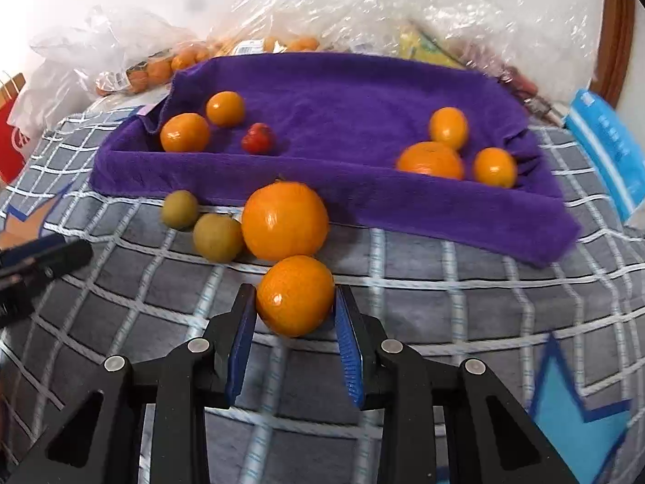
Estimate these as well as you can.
At a 6 centimeters opening, is the small orange at x=295, y=295 too wide for the gripper fingers? Write 1 for yes and 0 for no.
0
From the big orange at x=285, y=220 to the small orange at x=295, y=295: what is the 3D move in camera-relative left/right, up/down and forward/back? Use cm. No need to be exact.
0 centimeters to the right, 3 centimeters down, 2 centimeters back.
